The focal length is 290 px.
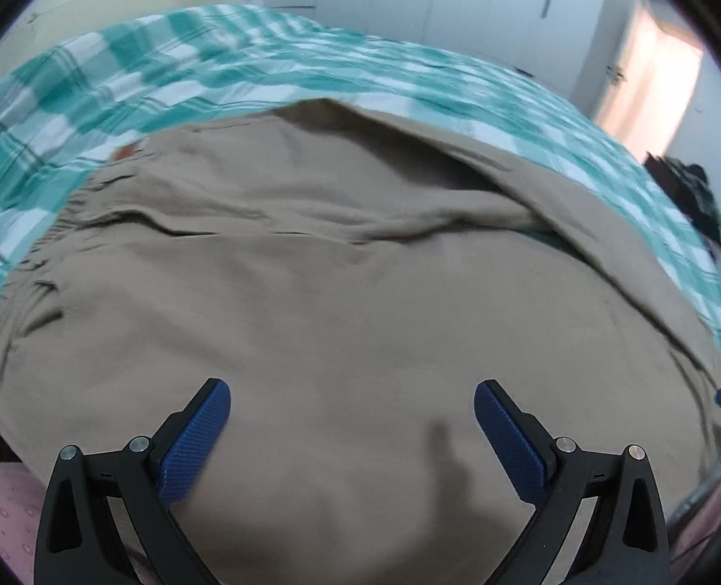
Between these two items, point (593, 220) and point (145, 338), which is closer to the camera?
point (145, 338)

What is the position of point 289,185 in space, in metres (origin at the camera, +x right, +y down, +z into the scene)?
(-0.057, -0.087, 0.224)

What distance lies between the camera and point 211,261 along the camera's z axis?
0.150m

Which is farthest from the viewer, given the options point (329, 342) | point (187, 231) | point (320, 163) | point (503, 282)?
point (320, 163)

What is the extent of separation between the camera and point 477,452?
0.112 metres

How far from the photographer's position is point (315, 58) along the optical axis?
0.524 metres

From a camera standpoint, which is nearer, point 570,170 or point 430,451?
point 430,451

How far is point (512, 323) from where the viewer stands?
15.9 cm

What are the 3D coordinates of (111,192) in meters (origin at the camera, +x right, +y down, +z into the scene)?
(-0.191, -0.080, 0.157)

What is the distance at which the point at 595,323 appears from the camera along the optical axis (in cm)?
17.2

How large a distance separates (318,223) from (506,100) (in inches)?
28.51

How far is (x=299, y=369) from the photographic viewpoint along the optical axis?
128mm

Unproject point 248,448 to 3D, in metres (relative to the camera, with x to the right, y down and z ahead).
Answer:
(-0.046, 0.064, 0.102)

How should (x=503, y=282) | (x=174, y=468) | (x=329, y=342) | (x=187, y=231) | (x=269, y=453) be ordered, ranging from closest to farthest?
(x=174, y=468), (x=269, y=453), (x=329, y=342), (x=187, y=231), (x=503, y=282)

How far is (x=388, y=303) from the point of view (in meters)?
0.152

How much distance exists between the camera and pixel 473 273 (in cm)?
18.1

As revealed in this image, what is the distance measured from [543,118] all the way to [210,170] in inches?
30.63

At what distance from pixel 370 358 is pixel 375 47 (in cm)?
116.1

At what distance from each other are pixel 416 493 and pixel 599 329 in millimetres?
182

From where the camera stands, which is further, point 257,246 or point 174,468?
point 257,246

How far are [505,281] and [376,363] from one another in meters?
0.111

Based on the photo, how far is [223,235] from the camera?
0.159 m

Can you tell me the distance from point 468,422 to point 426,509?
4.5cm
